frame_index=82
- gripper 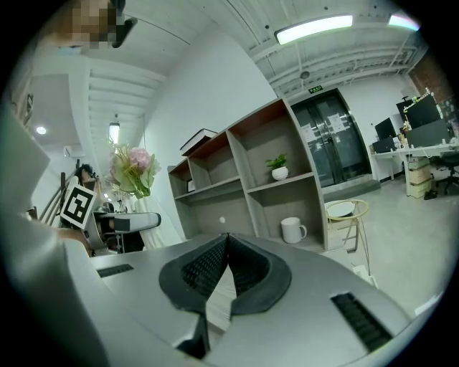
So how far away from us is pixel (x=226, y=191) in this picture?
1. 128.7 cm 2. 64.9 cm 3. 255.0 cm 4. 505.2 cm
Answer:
2.
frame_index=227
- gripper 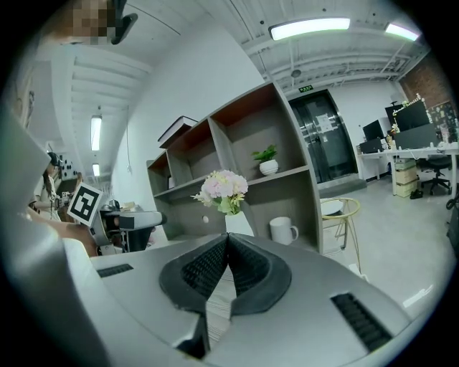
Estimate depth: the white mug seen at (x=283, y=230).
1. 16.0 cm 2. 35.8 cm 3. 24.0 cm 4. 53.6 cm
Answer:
2.
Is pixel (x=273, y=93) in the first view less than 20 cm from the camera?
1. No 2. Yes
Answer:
1.
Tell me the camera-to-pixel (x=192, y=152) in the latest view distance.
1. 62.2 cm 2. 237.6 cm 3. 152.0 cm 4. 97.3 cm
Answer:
1.
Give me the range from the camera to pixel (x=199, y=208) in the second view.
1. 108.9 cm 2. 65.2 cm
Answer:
2.
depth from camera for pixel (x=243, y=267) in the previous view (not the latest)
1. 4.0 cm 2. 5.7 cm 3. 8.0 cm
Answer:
3.
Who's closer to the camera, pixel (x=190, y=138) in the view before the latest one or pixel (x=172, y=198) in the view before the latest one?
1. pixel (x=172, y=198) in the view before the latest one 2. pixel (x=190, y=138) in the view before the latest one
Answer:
2.
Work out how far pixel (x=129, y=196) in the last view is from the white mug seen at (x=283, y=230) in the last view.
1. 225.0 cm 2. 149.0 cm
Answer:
1.
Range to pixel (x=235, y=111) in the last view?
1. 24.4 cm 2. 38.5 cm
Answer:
2.
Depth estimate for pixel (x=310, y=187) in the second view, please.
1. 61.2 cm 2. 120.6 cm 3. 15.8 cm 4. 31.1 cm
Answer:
4.
